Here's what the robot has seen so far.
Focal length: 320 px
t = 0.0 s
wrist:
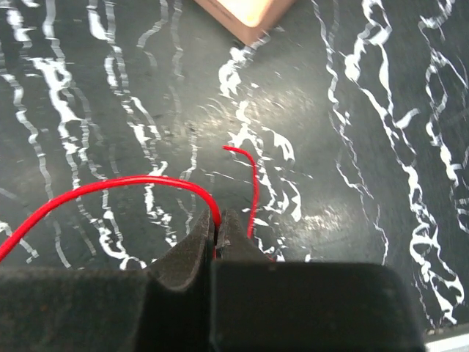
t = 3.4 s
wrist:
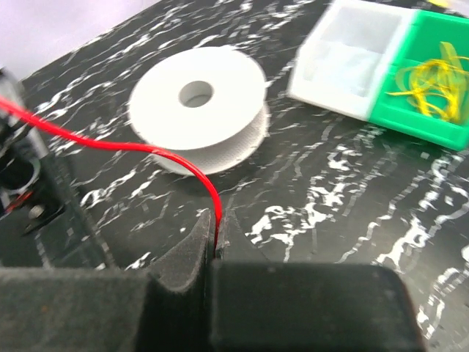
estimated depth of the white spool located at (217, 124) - 421 mm
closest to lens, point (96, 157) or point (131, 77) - point (96, 157)
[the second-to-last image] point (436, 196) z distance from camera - 276 mm
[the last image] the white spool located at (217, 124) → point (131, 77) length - 280 mm
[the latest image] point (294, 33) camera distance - 596 mm
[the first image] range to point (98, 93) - 283 mm
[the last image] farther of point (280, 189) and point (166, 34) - point (166, 34)
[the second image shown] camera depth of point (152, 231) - 429 mm
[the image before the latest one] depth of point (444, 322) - 282 mm
